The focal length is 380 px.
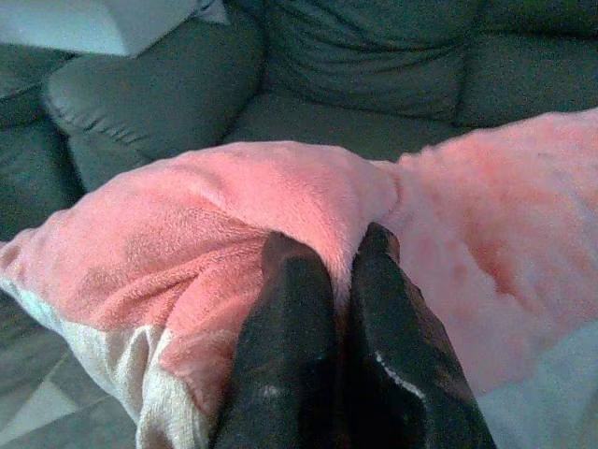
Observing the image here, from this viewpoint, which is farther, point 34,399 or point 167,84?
point 34,399

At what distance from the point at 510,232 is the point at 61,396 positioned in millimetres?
923

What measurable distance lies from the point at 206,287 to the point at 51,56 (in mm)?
609

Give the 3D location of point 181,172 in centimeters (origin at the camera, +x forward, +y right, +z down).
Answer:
(12.3, -4.0, -1.7)

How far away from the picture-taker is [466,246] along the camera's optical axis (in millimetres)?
141

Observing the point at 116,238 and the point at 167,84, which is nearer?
the point at 116,238

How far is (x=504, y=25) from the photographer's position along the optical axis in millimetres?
856

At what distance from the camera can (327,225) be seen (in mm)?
82

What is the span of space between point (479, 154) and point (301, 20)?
2.503ft

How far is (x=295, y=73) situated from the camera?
0.867 metres

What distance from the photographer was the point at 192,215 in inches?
4.38

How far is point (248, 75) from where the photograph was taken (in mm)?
801

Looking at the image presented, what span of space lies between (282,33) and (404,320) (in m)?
0.908

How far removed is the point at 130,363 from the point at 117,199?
0.056m

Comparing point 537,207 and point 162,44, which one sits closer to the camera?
point 537,207

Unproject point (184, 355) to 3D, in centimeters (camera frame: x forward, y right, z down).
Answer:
(6.7, -2.1, 2.4)

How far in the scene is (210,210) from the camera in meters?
0.109

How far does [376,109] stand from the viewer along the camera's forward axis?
0.888m

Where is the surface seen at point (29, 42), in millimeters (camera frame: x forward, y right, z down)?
(544, -400, -263)

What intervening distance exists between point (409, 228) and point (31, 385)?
951 millimetres

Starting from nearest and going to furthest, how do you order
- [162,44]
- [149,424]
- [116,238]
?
[149,424], [116,238], [162,44]

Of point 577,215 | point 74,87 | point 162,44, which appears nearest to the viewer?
point 577,215

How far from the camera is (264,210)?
0.097 meters
